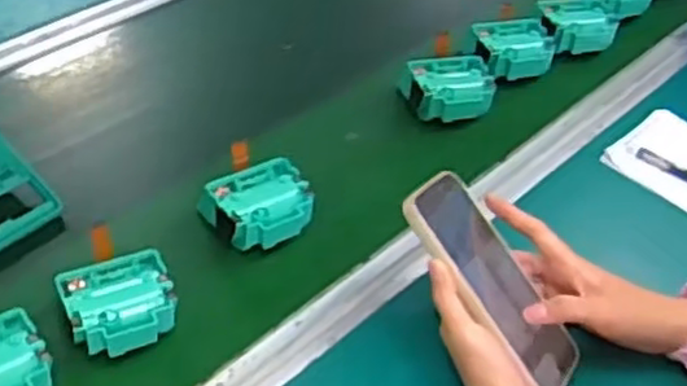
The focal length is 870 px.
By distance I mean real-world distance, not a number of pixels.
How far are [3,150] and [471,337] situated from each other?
0.42 meters

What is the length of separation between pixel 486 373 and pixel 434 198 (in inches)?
5.20

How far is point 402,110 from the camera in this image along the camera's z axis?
86.8cm

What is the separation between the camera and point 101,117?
2.850 feet

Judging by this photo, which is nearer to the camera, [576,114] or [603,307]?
[603,307]

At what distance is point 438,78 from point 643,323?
0.33m

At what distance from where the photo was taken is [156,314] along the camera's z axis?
593mm

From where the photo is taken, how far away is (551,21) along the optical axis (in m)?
0.94

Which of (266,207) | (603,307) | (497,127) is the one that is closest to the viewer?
(603,307)

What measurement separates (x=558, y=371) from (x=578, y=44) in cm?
43.8

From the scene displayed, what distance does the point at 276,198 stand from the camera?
69.0 centimetres

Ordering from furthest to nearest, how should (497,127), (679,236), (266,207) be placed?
(497,127), (679,236), (266,207)

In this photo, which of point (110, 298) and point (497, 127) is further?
point (497, 127)

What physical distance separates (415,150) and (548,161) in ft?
0.41

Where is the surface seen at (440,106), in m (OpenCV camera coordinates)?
(0.090, -0.080, 0.816)

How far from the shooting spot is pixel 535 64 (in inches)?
35.05

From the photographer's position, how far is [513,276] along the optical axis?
62.4 cm

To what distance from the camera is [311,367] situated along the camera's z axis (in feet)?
1.98

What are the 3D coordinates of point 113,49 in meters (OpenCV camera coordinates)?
(-0.235, -0.146, 0.878)

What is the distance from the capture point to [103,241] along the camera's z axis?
0.62 m

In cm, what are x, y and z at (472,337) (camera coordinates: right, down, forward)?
(8.2, 9.2, 55.3)

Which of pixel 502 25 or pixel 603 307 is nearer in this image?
pixel 603 307

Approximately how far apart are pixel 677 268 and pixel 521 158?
16.6 cm
